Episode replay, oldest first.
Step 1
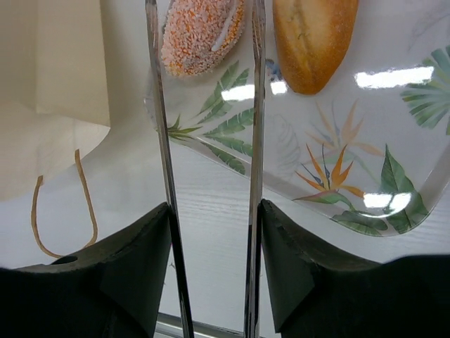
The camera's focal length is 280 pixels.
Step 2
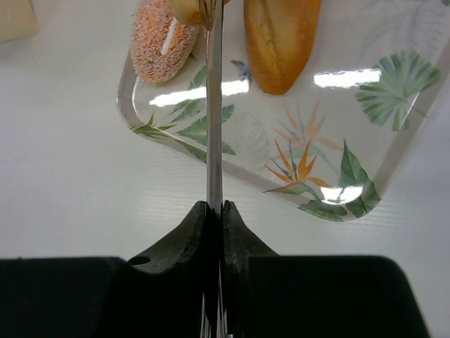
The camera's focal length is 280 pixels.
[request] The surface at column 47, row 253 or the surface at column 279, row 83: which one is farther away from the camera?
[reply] The surface at column 47, row 253 is further.
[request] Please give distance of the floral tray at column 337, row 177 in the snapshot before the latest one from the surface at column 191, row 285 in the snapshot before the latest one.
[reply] roughly 22.0 cm
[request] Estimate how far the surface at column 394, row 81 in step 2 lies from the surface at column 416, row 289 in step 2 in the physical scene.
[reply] Straight line: 21.4 cm.
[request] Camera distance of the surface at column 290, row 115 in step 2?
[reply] Its depth is about 28.6 cm.
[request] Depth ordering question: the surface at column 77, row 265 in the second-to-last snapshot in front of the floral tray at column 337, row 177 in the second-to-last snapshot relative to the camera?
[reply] Yes
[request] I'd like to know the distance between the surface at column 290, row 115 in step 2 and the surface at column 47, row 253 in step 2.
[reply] Roughly 38.6 cm.
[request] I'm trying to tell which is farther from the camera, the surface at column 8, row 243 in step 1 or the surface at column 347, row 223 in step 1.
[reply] The more distant is the surface at column 8, row 243 in step 1.
